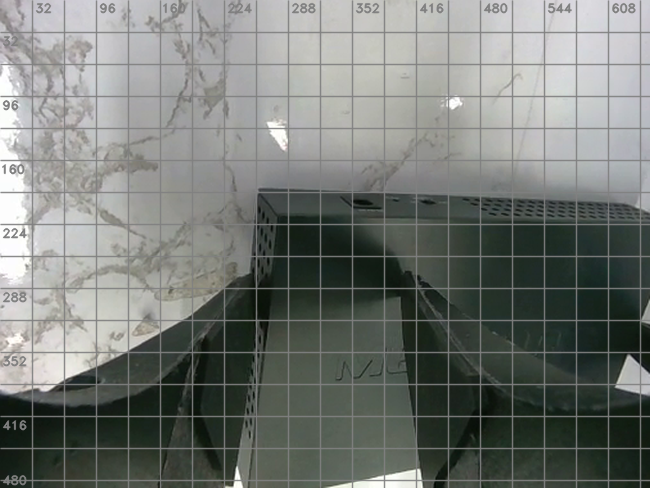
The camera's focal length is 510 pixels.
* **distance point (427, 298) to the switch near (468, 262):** 4 cm
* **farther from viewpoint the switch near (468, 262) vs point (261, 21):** The switch near (468, 262)
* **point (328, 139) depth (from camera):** 16 cm
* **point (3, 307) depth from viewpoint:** 14 cm
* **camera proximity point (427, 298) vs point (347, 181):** Point (427, 298)
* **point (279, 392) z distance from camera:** 15 cm
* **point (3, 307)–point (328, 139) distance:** 11 cm
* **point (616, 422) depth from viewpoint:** 4 cm
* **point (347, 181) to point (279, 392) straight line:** 7 cm
